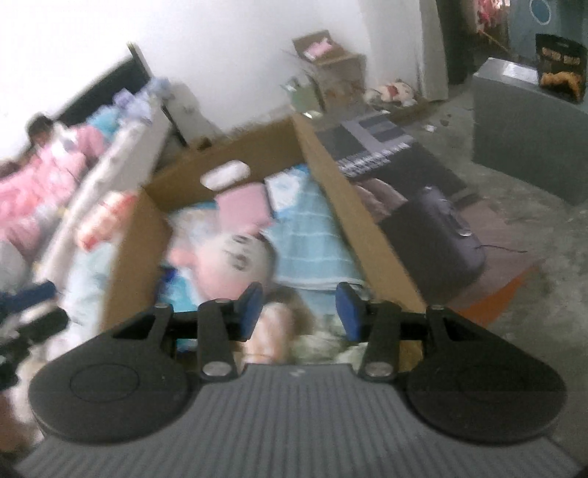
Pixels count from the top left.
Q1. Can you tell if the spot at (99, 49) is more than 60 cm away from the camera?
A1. Yes.

